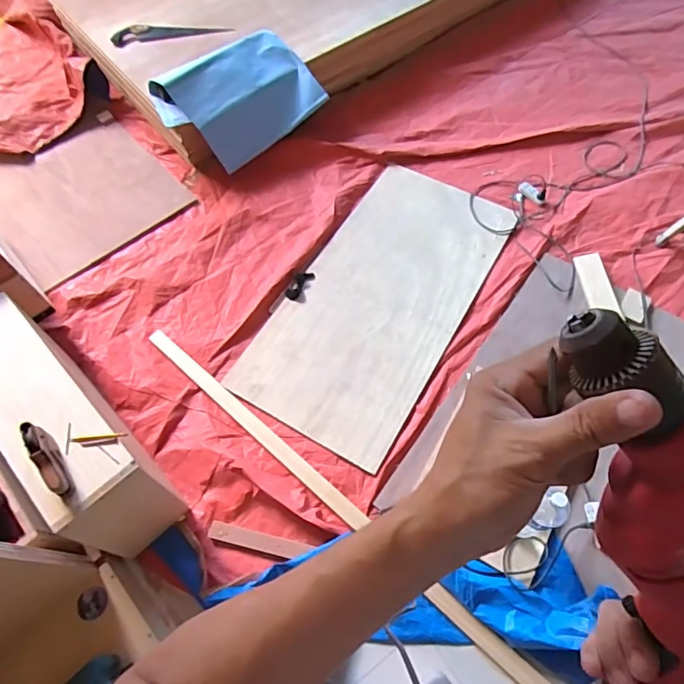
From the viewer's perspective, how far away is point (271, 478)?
1.321m

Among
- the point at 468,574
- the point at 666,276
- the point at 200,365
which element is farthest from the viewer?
the point at 666,276

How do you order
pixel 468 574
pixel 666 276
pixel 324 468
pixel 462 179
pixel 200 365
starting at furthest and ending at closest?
1. pixel 462 179
2. pixel 666 276
3. pixel 200 365
4. pixel 324 468
5. pixel 468 574

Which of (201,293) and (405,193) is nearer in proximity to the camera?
(201,293)

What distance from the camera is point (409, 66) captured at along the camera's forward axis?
2.133 m

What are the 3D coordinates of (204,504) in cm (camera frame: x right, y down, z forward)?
(-37.3, 44.1, 130.5)

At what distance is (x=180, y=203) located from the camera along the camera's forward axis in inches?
72.18

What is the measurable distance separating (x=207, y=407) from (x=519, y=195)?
1.353 meters

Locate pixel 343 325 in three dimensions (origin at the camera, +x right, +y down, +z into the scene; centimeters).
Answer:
(0.6, -5.4, 157.3)

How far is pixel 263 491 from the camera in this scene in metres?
1.299

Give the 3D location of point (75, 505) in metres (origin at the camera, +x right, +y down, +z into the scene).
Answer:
(-0.526, 0.323, 0.952)

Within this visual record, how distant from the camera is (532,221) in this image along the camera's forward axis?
5.803ft

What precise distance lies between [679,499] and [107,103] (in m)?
2.378

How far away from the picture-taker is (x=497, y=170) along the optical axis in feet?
6.240

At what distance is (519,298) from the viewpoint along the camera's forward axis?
1595 millimetres

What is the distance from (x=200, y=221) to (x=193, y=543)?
1110 millimetres

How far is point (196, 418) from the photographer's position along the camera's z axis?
1420mm

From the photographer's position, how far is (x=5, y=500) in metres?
1.048

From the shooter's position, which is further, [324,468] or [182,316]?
[182,316]

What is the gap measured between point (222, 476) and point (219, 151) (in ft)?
3.842

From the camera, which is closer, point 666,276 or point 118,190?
point 666,276

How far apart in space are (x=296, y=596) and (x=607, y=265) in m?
1.731

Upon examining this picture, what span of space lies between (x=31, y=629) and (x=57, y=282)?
1091 millimetres
